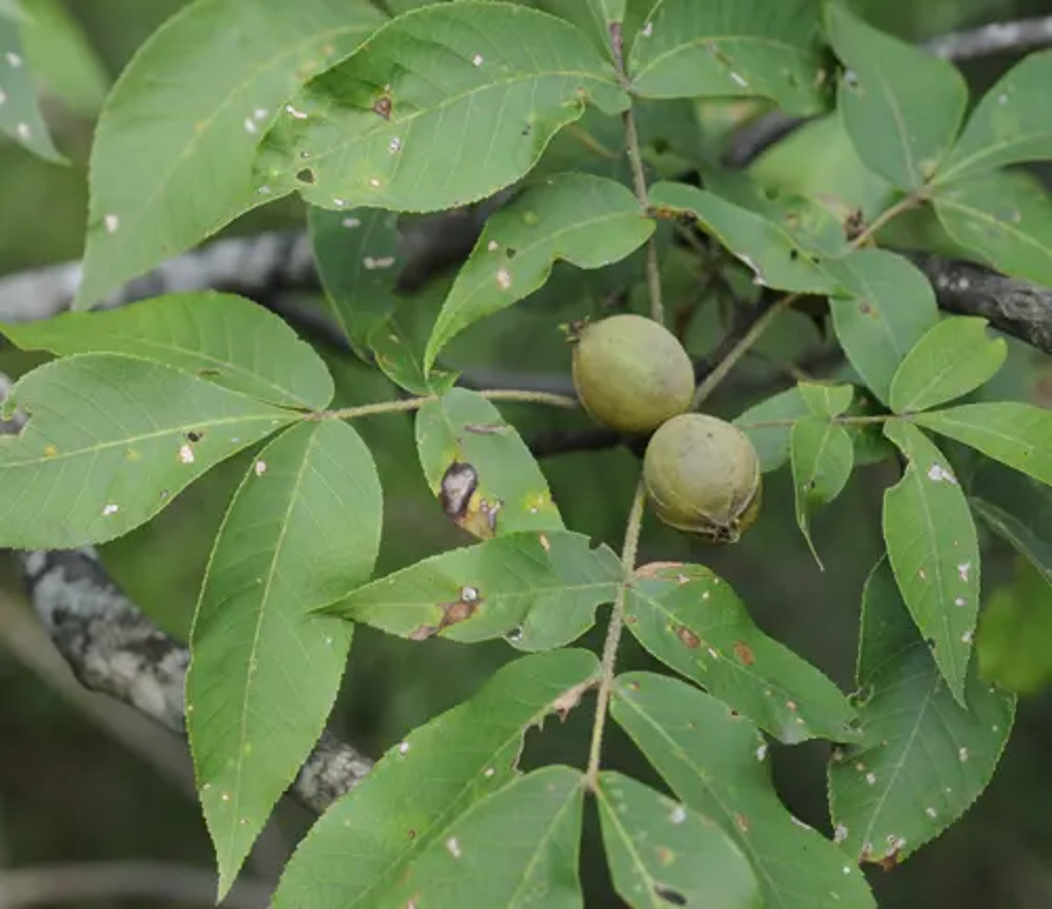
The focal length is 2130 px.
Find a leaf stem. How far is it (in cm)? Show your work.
Position in the image: (615, 634)
Endpoints: (590, 788), (640, 478)
Size in the image = sqrt((640 - 590)^2 + (788 - 478)^2) = 314 px
True size: about 6.2 cm
Depth = focal length * true size / size in the image = 2130 * 6.2 / 314 = 42.1 cm
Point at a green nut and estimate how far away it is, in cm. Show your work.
Position in the image: (703, 478)
Endpoints: (670, 421), (739, 537)
Size in the image = sqrt((739 - 670)^2 + (537 - 421)^2) = 135 px
True size: about 2.8 cm
Depth = focal length * true size / size in the image = 2130 * 2.8 / 135 = 44.2 cm
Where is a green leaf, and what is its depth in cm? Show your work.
Position in the image: (276, 623)
Endpoints: (221, 897), (327, 421)
Size in the image = sqrt((327 - 221)^2 + (897 - 421)^2) = 488 px
True size: about 9.6 cm
Depth = focal length * true size / size in the image = 2130 * 9.6 / 488 = 41.9 cm
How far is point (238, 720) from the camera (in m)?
0.41
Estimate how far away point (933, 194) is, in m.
0.52
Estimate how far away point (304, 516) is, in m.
0.43
